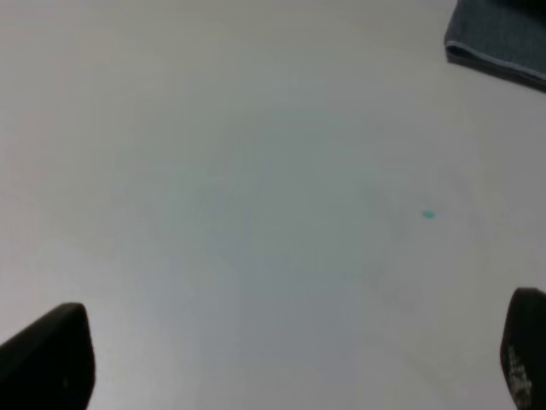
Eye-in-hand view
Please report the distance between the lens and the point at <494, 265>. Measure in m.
0.392 m

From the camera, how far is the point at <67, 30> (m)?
0.503 m

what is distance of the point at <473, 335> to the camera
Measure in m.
0.364 m

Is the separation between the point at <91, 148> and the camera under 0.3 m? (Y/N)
N

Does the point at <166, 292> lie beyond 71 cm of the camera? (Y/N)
N

